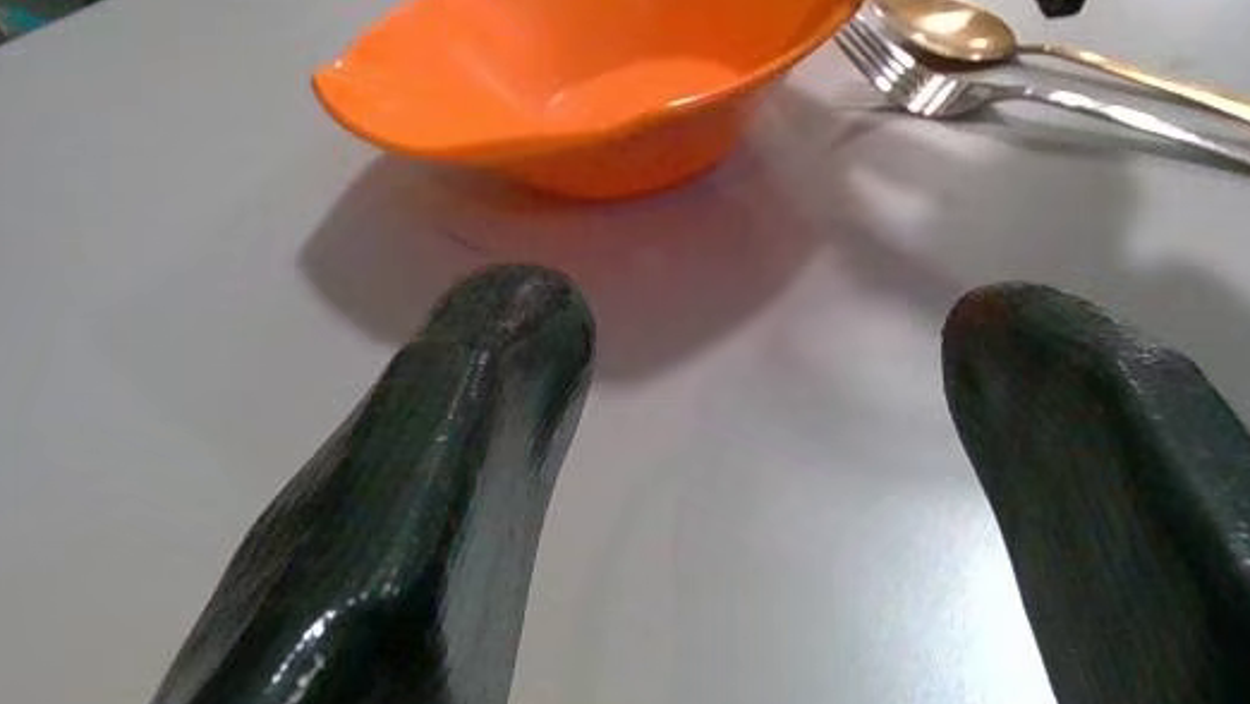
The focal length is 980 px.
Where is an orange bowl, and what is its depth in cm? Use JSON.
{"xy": [595, 58], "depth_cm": 39.0}
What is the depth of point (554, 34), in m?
0.387
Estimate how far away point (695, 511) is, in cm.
21.5
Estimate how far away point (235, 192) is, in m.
0.364
